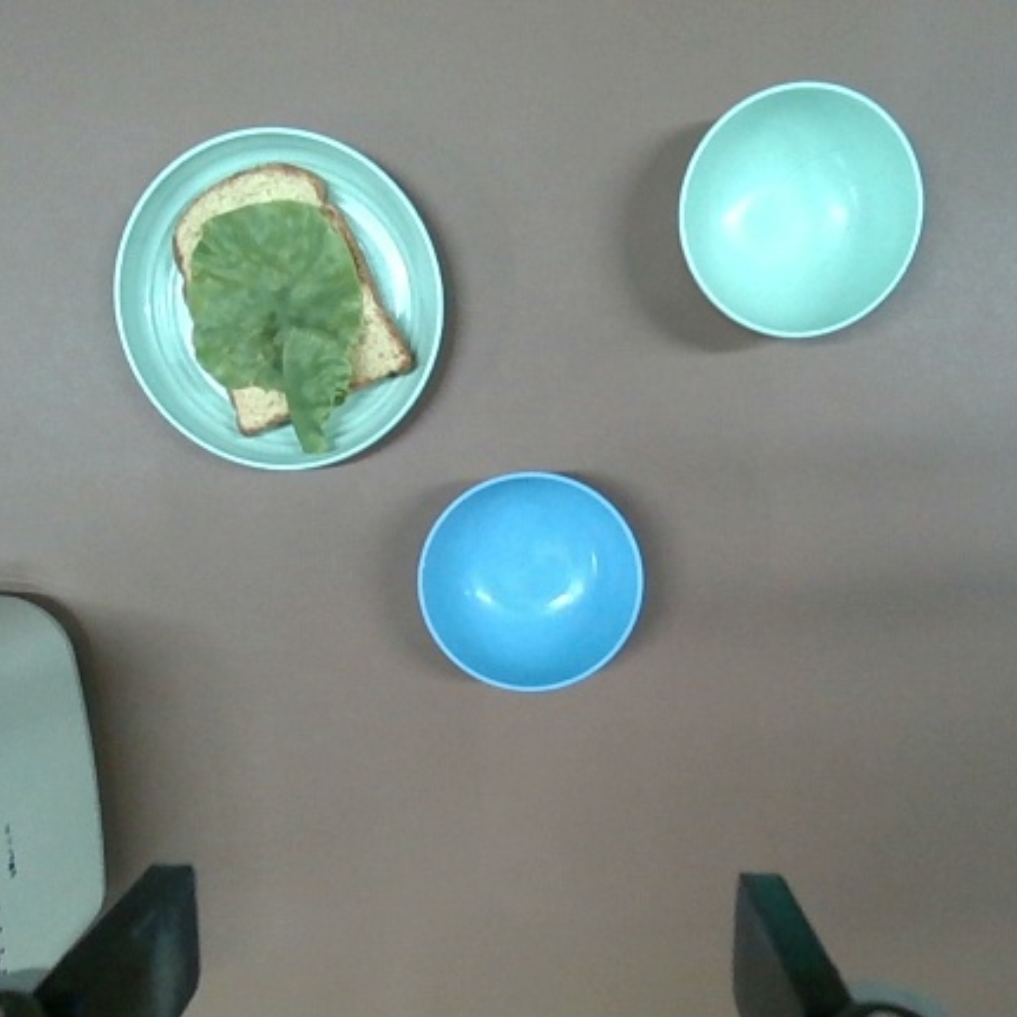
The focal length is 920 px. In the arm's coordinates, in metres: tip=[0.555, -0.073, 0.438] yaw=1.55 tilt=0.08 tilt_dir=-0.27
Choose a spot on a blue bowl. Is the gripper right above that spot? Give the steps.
Blue bowl: pixel (532, 567)
Spot straight below the gripper: (524, 558)
Error right in the image ≈ 0.004 m
Error up in the image ≈ -0.006 m
Image right, in the arm's axes = (cos(yaw), sin(yaw)) = (cos(1.55), sin(1.55)) = (0.021, 1.000)
Image up, in the arm's axes = (-sin(yaw), cos(yaw)) = (-1.000, 0.021)
Move = error right × image right + error up × image up = 0.004 × (0.021, 1.000) + (-0.006) × (-1.000, 0.021) = (0.006, 0.004) m
Target = tip + move = (0.555, -0.073) + (0.006, 0.004) = (0.561, -0.069) m
Distance to move = √(0.006² + 0.004²) = 0.007 m
Lined up (within 0.02 m)? 0.007 < 0.02, so yes
